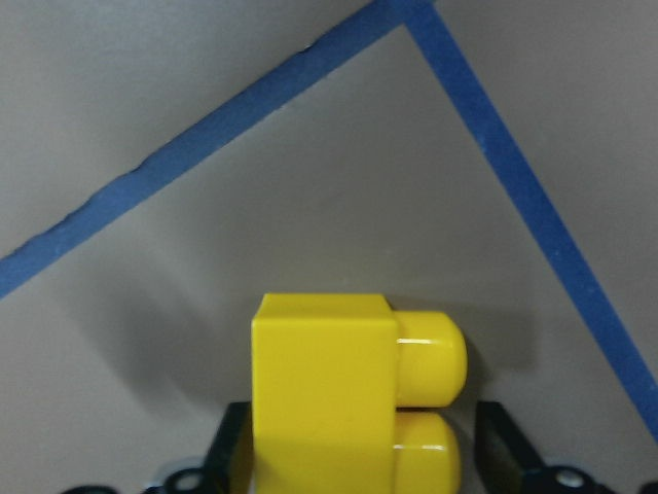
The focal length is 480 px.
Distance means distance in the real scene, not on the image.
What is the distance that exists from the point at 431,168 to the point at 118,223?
0.099 m

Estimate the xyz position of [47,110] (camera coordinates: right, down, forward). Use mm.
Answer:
(-86, -42, 144)

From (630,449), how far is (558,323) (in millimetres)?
52

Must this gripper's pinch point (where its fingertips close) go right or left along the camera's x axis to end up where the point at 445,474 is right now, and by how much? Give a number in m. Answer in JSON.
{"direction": "right", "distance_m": 0.019}

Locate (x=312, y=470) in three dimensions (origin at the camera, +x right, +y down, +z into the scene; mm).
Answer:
(-5, 58, 124)

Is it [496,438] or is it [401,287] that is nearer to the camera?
[496,438]

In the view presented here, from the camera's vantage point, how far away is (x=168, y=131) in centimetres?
14.5

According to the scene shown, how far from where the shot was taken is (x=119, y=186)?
0.147 m

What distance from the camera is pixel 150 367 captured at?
0.154m

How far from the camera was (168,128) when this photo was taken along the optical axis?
0.476ft

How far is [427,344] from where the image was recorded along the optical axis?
5.00 inches

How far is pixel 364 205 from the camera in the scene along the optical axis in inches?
5.87

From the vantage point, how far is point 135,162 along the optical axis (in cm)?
14.6

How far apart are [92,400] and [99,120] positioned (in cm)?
8.9

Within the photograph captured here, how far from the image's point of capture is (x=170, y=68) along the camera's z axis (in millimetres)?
143

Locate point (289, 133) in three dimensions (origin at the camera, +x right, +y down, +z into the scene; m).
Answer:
(-0.013, -0.035, 0.146)

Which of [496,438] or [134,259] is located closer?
[496,438]

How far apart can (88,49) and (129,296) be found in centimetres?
7.6

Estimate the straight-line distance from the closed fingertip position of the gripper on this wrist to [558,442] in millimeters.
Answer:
64

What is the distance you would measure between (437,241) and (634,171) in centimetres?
6.5

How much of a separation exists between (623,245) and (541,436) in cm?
6.9

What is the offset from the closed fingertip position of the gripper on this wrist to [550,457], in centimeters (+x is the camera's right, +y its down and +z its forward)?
(6.2, 1.3, 0.1)

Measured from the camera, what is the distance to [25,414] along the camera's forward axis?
0.156 metres
